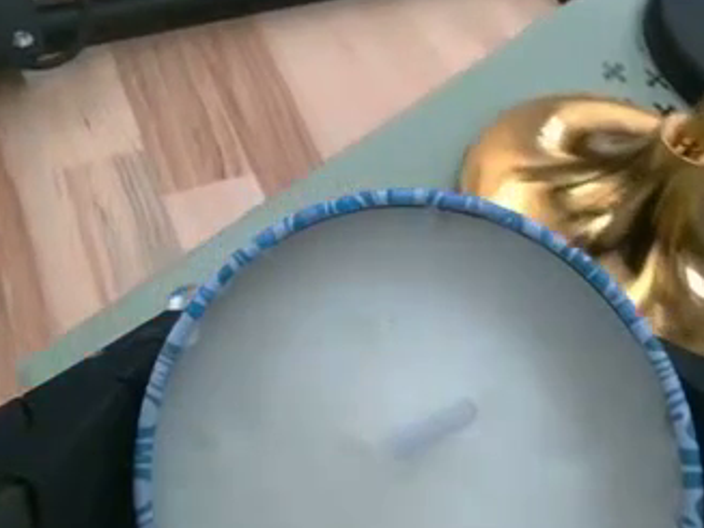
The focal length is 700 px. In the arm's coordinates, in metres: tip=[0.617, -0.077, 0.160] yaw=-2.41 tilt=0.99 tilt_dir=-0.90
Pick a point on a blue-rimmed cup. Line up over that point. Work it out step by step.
Blue-rimmed cup: pixel (423, 404)
Spot straight below the gripper: (393, 342)
Offset right in the picture ≈ -0.001 m
Offset up in the picture ≈ -0.019 m
Picture right, in the arm's axes = (cos(yaw), sin(yaw)) = (cos(-2.41), sin(-2.41)) = (-0.744, -0.668)
Picture up, in the arm's axes = (-sin(yaw), cos(yaw)) = (0.668, -0.744)
Move = offset right · picture right + offset up · picture up = -0.001 · (-0.744, -0.668) + (-0.019) · (0.668, -0.744) = (-0.012, 0.015) m
New position = tip + move = (0.617, -0.077) + (-0.012, 0.015) = (0.605, -0.062) m
Distance to move = √((-0.012)² + 0.015²) = 0.019 m
Lined up already (within 0.02 m)? 0.019 < 0.02, so yes
